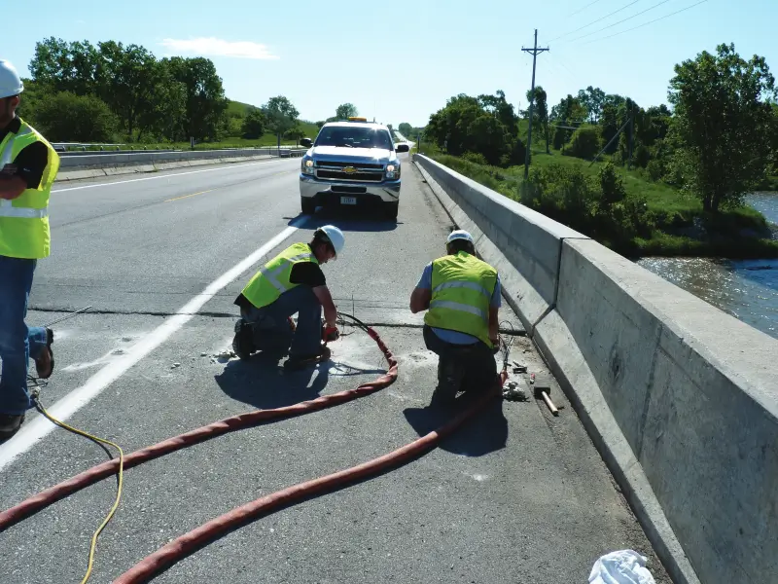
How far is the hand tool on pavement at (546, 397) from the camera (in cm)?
520.7
